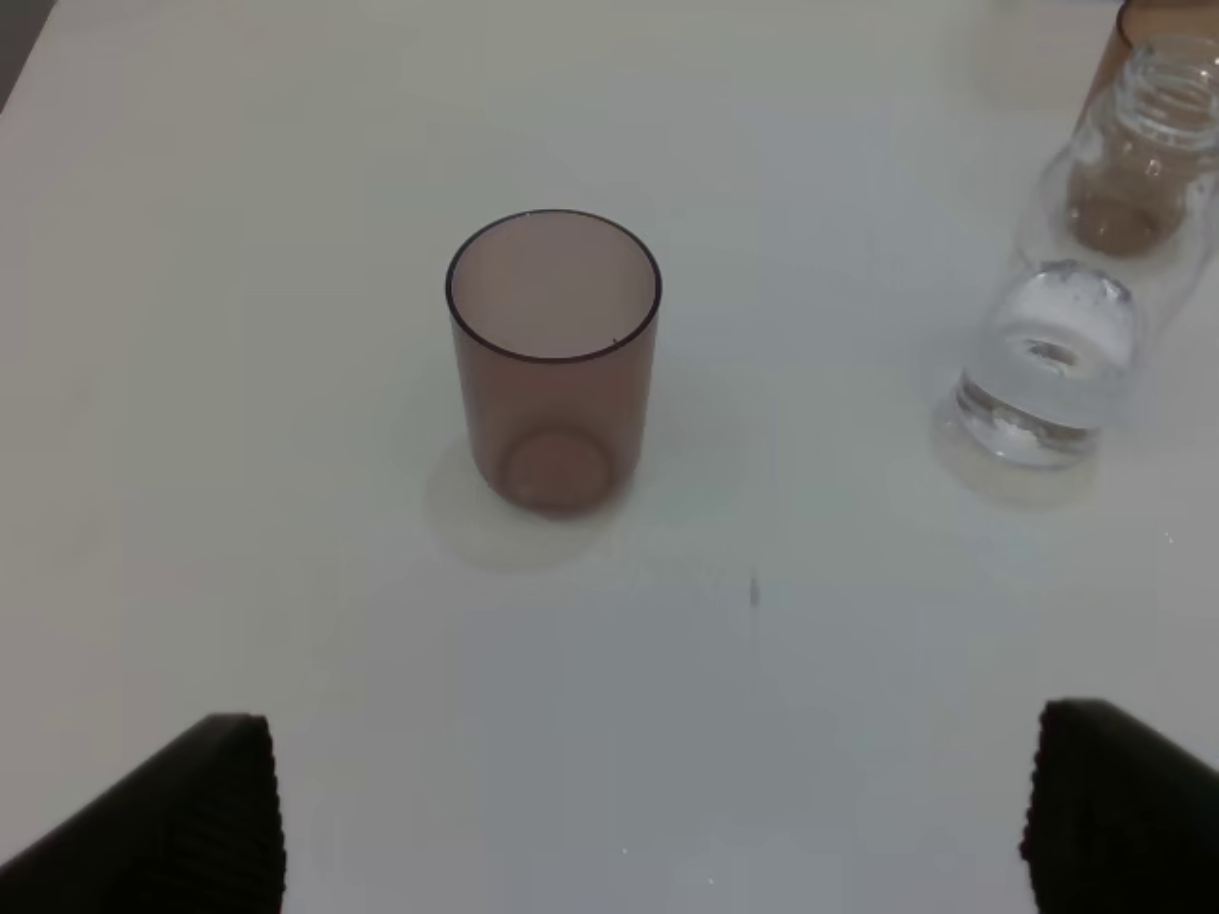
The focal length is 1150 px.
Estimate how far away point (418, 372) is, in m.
0.45
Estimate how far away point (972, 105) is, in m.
0.57
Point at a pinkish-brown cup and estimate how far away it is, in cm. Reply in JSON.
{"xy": [555, 364], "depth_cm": 33.3}
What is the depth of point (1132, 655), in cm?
38.6
